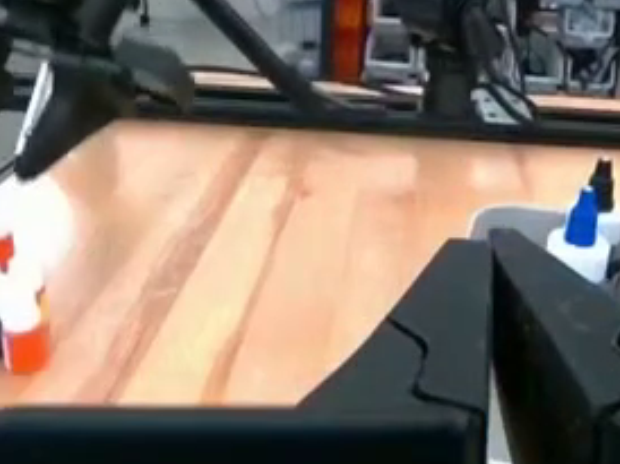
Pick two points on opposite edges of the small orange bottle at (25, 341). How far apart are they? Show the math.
Real size ≈ 4.6 cm
Opposite edges: (20, 282), (28, 375)
Size in the image = √((28 − 20)² + (375 − 282)²) = 93 px
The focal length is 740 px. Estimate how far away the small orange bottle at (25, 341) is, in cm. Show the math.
Distance from the camera = focal length × real size ÷ size in the image = 740 × 4.6 ÷ 93 = 36.6 cm
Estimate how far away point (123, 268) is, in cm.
46.1
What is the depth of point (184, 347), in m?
0.391
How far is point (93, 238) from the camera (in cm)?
49.6
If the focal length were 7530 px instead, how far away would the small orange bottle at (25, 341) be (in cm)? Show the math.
Distance from the camera = focal length × real size ÷ size in the image = 7530 × 4.6 ÷ 93 = 372.5 cm
